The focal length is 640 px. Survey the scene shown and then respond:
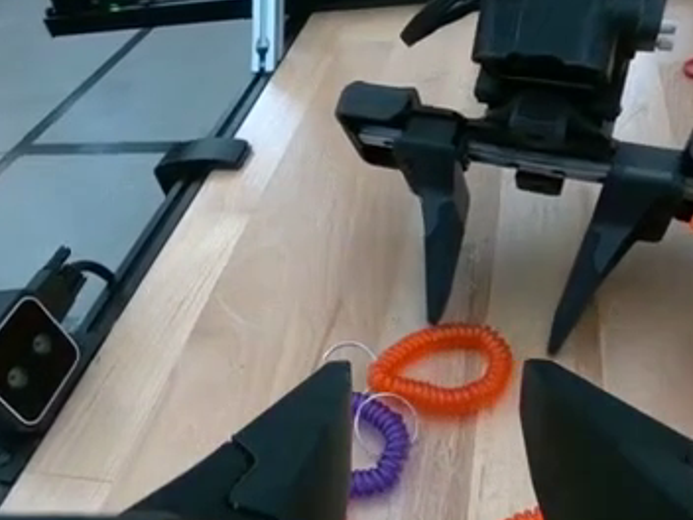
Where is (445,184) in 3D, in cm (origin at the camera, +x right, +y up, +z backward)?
(4.3, 3.2, -27.4)

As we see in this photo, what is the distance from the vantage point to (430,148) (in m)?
0.268

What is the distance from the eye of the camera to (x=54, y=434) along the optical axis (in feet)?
0.912

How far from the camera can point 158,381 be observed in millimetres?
291

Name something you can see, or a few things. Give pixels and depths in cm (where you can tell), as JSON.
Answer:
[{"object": "orange coil band", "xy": [440, 371]}, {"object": "desk", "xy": [333, 197], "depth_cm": 37.3}]

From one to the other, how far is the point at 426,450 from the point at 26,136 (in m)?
2.443

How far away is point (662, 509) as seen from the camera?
61 millimetres

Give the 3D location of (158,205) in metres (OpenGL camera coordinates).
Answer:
(-0.116, 0.033, -0.399)

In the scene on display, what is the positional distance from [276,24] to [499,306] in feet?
1.135

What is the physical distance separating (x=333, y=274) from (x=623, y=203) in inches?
5.57

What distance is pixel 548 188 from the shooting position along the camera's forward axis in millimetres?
290

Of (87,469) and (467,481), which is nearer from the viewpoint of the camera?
(467,481)

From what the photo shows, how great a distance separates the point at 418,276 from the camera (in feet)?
1.023

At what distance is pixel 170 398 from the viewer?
28.2 cm

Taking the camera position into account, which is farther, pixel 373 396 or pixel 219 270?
pixel 219 270

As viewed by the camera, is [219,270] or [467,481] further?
[219,270]

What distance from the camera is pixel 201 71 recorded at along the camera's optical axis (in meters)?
2.495

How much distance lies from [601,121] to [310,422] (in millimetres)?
222
